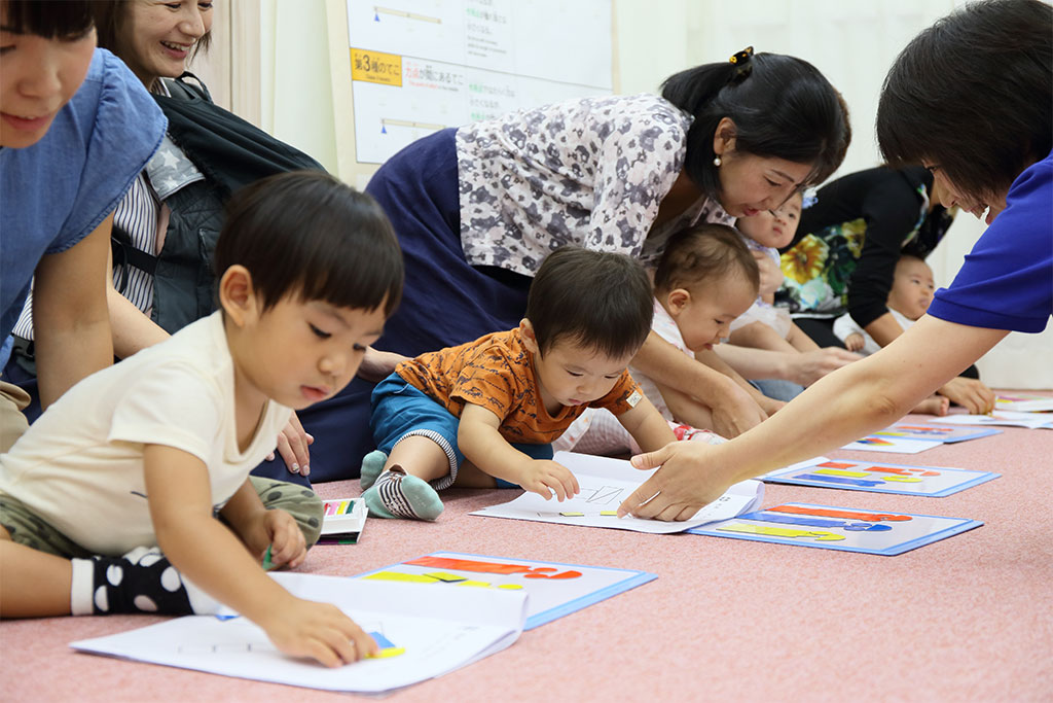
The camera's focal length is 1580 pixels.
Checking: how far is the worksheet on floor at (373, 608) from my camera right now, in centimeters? 141.4cm
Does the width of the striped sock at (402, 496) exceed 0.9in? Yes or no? yes
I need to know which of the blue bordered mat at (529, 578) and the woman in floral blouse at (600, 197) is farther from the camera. the woman in floral blouse
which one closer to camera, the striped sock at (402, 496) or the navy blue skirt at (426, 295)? the striped sock
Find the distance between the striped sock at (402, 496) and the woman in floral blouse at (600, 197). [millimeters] 624mm
